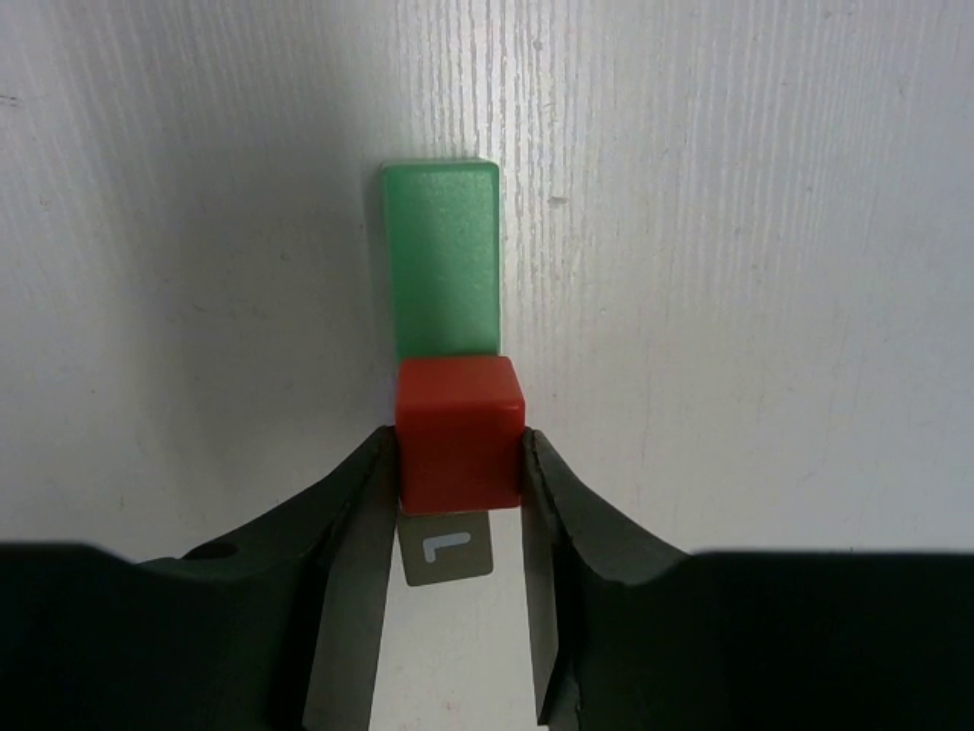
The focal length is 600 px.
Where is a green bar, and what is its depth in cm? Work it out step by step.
Pixel: (442, 204)
Edge pixels: (392, 261), (498, 257)
Size in the image = √((498 − 392)² + (261 − 257)²) = 106 px
True size ≈ 2.8 cm
Depth = focal length × true size / size in the image = 600 × 2.8 / 106 = 15.8 cm
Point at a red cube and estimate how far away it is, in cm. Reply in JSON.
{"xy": [458, 404], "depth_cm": 13.8}
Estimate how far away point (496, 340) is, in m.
0.169
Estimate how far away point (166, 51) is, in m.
0.154
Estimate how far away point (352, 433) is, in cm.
20.4
